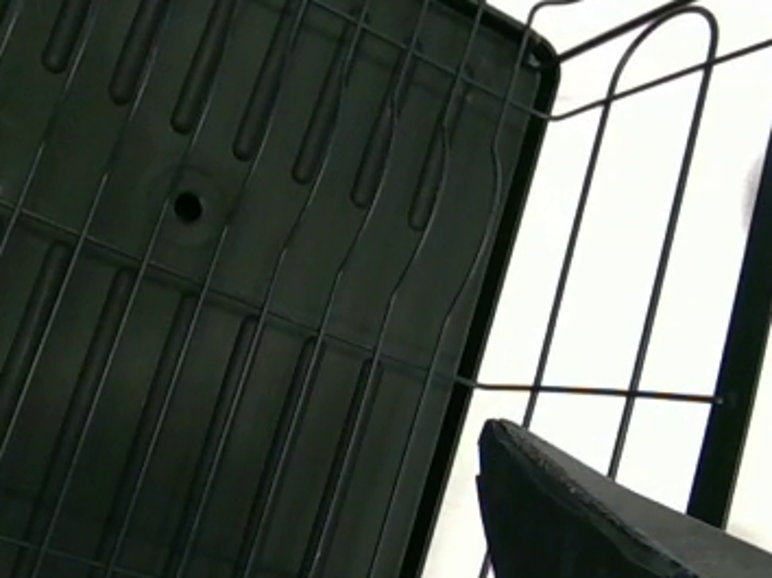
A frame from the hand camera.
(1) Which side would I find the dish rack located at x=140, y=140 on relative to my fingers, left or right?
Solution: left
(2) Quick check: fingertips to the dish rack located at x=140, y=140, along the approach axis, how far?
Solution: approx. 8.5 in
